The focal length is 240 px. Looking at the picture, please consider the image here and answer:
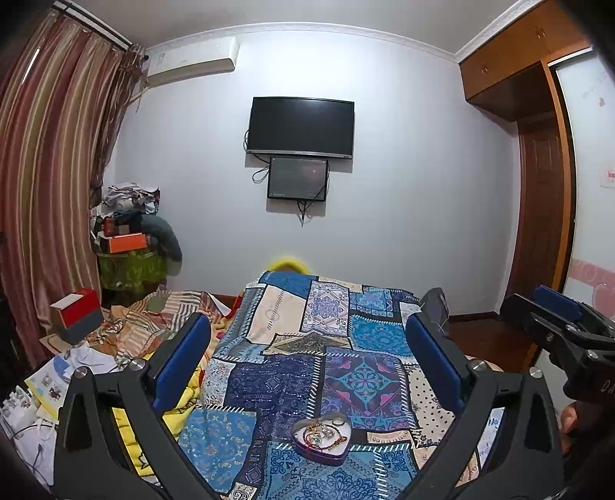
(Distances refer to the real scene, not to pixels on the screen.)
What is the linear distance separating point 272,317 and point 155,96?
2.123 meters

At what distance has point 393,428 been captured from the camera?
32.7cm

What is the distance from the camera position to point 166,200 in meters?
1.614

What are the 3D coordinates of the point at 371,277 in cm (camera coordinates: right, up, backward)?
(47.7, -22.4, -174.2)

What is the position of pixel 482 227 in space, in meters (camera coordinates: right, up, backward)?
(1.524, 0.179, -1.663)

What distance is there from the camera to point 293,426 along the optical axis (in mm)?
307

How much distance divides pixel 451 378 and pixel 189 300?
122.5cm

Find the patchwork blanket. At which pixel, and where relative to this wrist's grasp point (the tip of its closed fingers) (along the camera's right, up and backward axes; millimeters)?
[308,345], offset (-1, -236, -483)

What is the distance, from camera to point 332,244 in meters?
1.693

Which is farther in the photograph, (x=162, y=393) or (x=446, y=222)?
(x=446, y=222)

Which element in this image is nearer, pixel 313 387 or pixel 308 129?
pixel 313 387

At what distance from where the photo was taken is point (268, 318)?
775 mm

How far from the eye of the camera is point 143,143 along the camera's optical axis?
152.1 cm

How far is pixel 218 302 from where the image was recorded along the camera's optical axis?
3.594 feet

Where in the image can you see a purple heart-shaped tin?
(322, 439)

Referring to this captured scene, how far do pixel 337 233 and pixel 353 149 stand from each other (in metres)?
0.616

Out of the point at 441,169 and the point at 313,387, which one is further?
the point at 441,169

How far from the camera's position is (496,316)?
1.781 meters

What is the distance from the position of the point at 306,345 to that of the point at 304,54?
1966 mm
